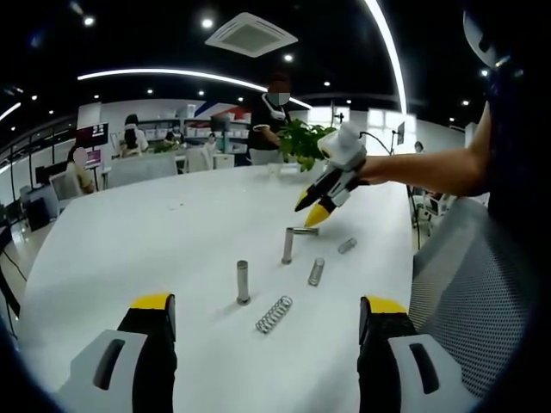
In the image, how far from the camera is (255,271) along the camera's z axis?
255 millimetres

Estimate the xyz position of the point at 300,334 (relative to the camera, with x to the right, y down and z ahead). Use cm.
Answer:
(2.9, 12.7, 15.9)

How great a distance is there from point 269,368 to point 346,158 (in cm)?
31.9

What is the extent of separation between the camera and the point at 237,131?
444.0 centimetres

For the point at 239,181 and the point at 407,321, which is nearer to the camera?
the point at 407,321

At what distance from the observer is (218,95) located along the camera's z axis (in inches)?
154.24

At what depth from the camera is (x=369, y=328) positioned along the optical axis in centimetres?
6.8

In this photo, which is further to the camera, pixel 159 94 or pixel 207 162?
pixel 159 94

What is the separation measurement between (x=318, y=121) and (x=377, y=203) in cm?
508.8

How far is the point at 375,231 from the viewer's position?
15.81 inches

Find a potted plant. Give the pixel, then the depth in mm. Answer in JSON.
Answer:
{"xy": [306, 141], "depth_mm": 792}

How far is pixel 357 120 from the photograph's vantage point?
4.10 metres

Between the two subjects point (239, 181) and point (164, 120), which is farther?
point (164, 120)

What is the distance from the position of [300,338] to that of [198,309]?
11.8cm

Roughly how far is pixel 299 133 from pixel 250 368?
0.86m

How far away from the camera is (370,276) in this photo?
0.817 ft

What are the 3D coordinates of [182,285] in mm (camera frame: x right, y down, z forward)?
(-121, 97, 209)

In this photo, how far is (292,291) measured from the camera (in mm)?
222
